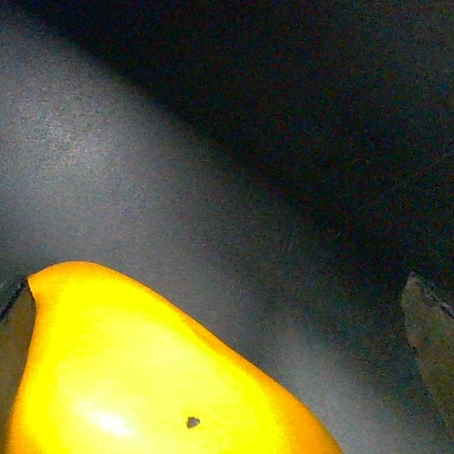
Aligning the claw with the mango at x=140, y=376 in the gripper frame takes 0.014 m to the left and 0.004 m down.
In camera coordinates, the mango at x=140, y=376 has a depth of 0.085 m.
